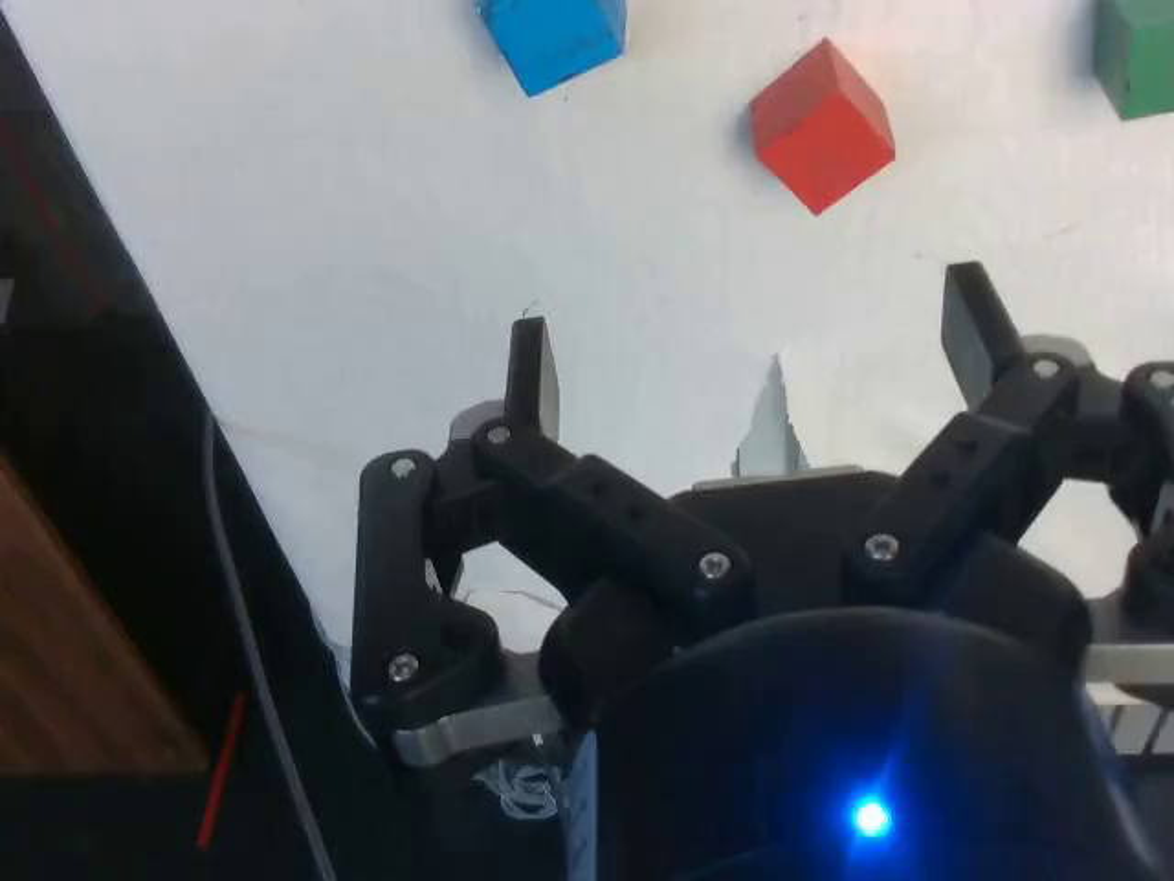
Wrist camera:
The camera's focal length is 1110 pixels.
Give me the range from the camera to the red block. I need it in centimeters. 52.1 centimeters.
What's the grasp width for the red block (centimeters)? 6.3 centimeters.
